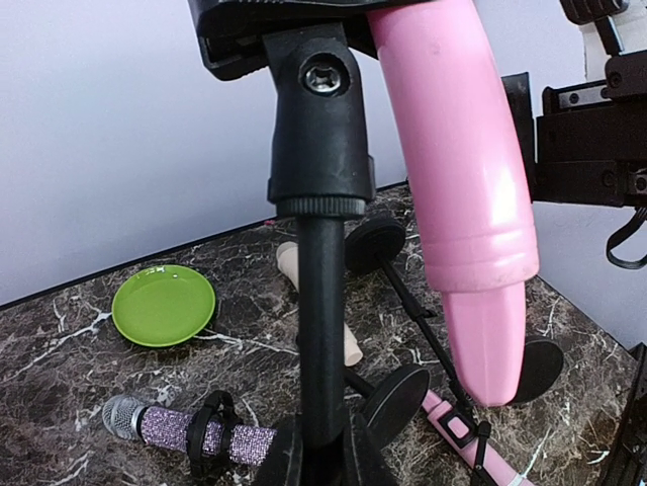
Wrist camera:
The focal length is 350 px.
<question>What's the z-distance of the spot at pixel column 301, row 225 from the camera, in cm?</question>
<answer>Roughly 8 centimeters from the viewpoint.</answer>
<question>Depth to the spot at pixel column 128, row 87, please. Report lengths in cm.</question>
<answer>I'd say 39 centimeters.</answer>
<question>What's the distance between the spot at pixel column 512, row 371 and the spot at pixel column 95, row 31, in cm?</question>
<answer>About 51 centimeters apart.</answer>
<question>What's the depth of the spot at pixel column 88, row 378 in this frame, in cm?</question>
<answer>The depth is 35 centimeters.</answer>
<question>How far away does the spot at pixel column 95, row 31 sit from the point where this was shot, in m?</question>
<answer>About 0.32 meters.</answer>
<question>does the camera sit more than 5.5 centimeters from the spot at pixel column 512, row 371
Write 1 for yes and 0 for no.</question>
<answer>1</answer>
